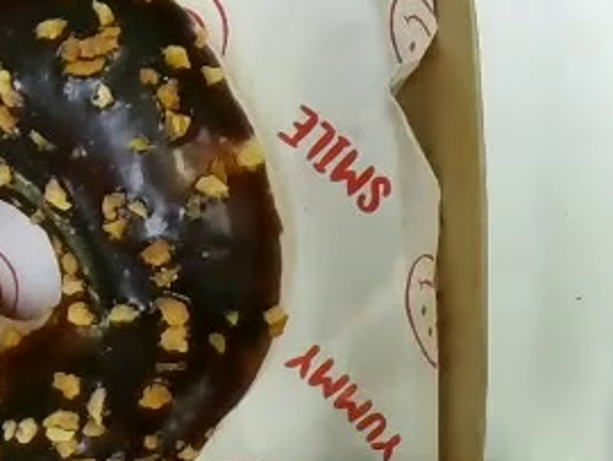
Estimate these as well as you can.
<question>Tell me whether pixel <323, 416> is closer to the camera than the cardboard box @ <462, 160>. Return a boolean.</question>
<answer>False</answer>
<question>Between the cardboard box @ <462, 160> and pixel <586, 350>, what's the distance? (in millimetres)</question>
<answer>Around 54 millimetres, point to point.</answer>
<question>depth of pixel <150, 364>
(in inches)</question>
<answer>Roughly 4.5 inches.</answer>
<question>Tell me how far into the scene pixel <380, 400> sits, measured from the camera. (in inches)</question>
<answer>Close to 5.8 inches.</answer>
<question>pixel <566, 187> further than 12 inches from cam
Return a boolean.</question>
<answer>False</answer>
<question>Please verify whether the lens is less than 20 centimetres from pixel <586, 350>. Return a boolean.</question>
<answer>True</answer>
